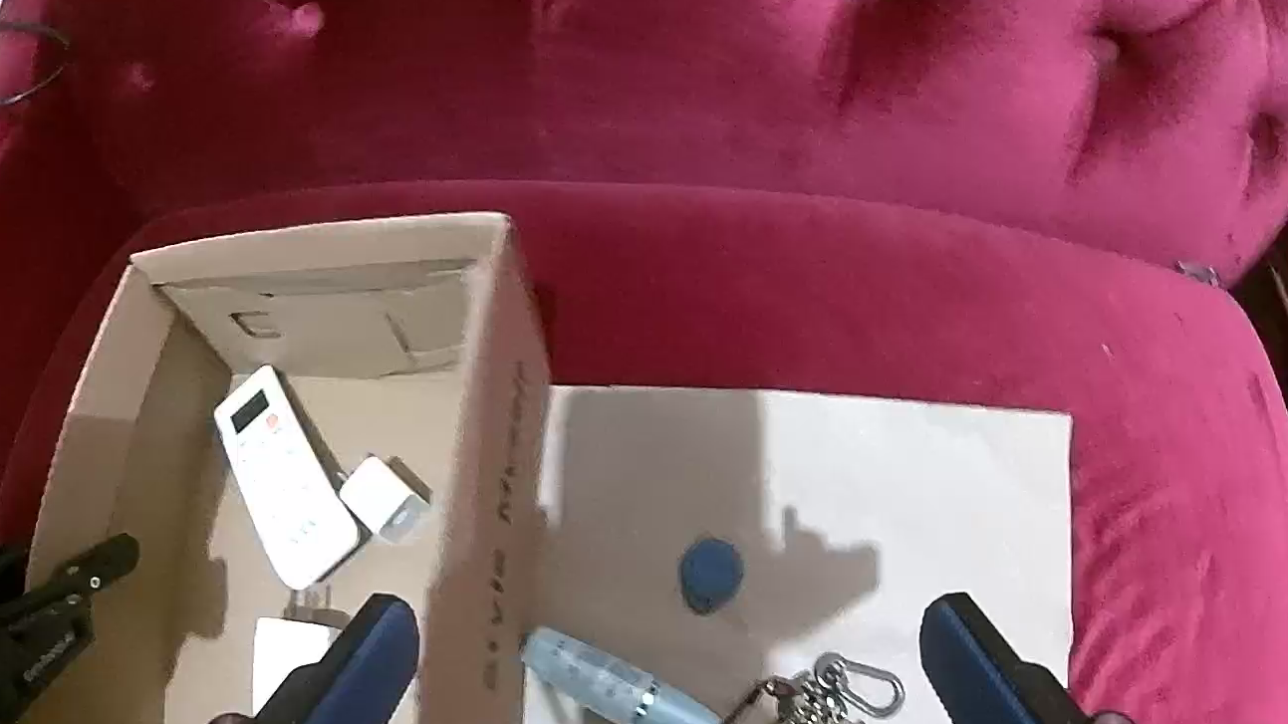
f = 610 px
Q1. Is the blue tag narrow enough relative to a 1.3 cm gripper opening?
A1. No.

Q2. quick one: does the keychain move right or left to get to the tube?
A2. Left.

Q3. Where the keychain at (840, 707) currently is, that's where the blue tag at (709, 574) should go; what's the move in the camera's left/right, up/down and forward/back directions?
A3. 5.7 cm right / 5.8 cm down / 2.3 cm back.

Q4. In this photo, which way must the tube travel vertically to reach the blue tag: up or down?
A4. Up.

